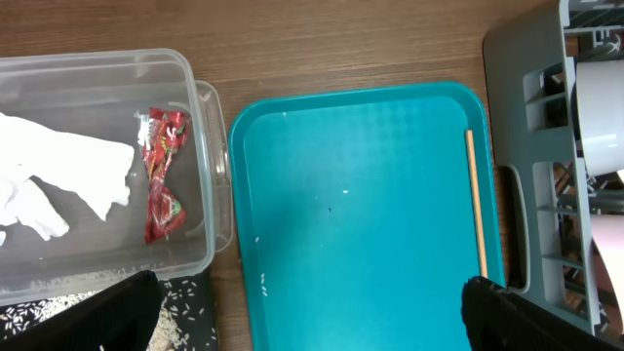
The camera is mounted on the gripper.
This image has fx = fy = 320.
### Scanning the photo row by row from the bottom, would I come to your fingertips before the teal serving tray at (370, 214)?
Yes.

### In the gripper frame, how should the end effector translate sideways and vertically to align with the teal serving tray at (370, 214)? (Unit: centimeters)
The sideways and vertical offset from the gripper's axis to the teal serving tray at (370, 214) is 6.8 centimeters right and 13.3 centimeters down.

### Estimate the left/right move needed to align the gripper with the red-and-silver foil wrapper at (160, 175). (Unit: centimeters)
14.7 centimeters left, roughly.

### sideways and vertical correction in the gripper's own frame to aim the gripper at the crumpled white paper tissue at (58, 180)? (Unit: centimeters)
The gripper should go 24.9 centimeters left and 6.7 centimeters down.

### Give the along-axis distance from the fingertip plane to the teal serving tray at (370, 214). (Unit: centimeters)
Roughly 24.4 centimeters.

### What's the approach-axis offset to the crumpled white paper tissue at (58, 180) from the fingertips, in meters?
It's 0.203 meters.

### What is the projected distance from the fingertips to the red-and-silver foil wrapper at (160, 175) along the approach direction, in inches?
Around 8.0 inches to go.

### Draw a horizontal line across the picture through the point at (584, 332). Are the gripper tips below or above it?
The gripper tips appear above the point at (584, 332) in the picture.

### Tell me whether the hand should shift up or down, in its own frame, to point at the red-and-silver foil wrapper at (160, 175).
It's down.

